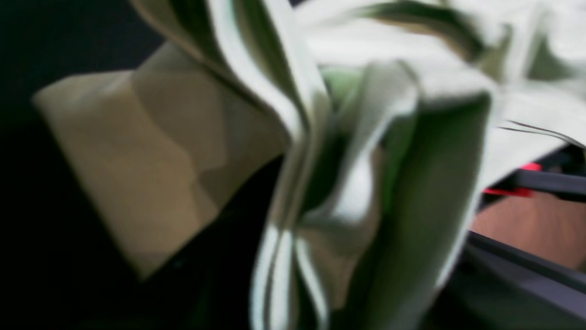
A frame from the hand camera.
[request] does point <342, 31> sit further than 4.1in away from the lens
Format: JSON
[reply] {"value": true}
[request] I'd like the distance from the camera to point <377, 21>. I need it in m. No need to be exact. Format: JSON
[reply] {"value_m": 0.19}
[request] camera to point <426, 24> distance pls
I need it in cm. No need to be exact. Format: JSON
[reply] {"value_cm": 19}
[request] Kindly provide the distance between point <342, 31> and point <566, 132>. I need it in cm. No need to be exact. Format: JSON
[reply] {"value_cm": 18}
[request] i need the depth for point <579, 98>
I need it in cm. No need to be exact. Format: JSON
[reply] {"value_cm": 21}
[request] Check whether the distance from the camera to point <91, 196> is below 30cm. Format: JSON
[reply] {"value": true}
